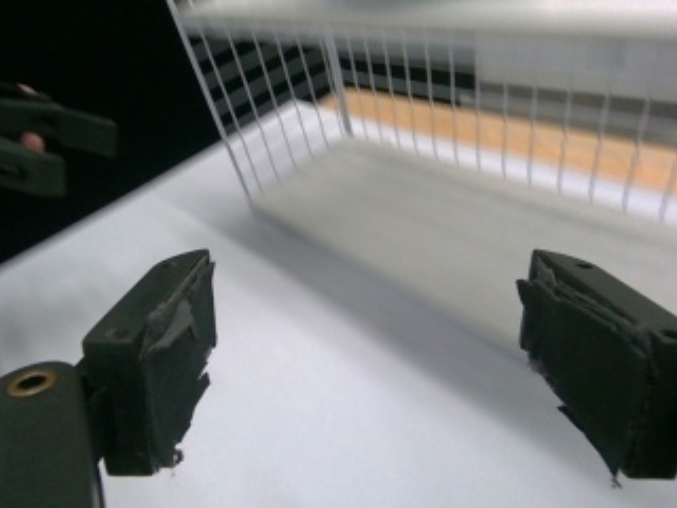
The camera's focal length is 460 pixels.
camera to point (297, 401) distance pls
~30.6 cm
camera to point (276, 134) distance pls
~59.4 cm
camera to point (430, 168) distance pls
~45.3 cm
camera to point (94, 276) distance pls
~46.0 cm
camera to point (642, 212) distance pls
~34.8 cm
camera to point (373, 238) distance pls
~39.4 cm
